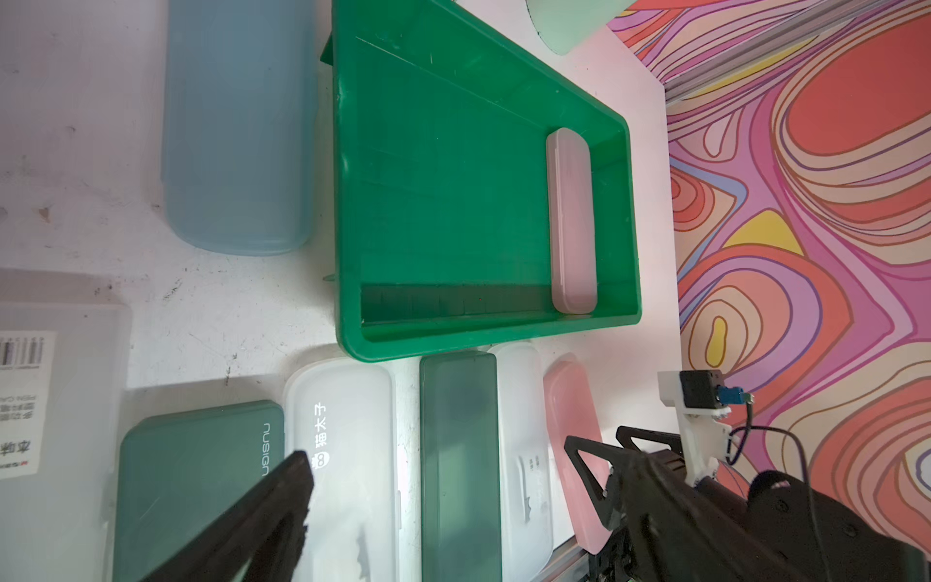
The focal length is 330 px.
Report the horizontal and vertical correction that brings the gripper in line with the pink translucent pencil case located at (567,148).
=> Right: 13 cm, up: 5 cm
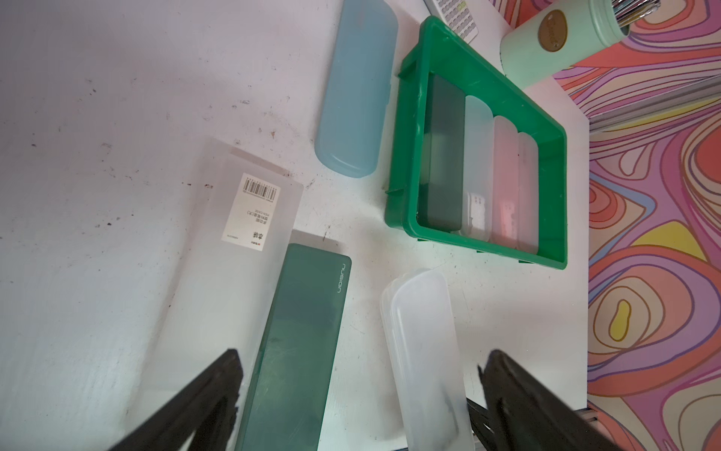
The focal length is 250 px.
Report the horizontal and vertical correction that brings the gripper in line with the storage box located at (441,55).
=> Right: 11 cm, up: 12 cm
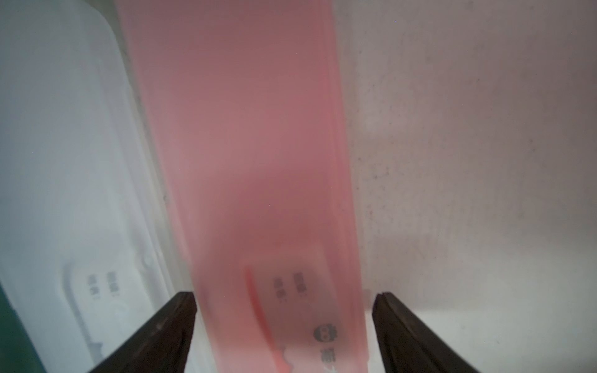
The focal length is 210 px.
Report the horizontal and vertical correction that brings the gripper in line with the outermost pink pencil case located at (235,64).
=> Left: 3 cm, up: 9 cm
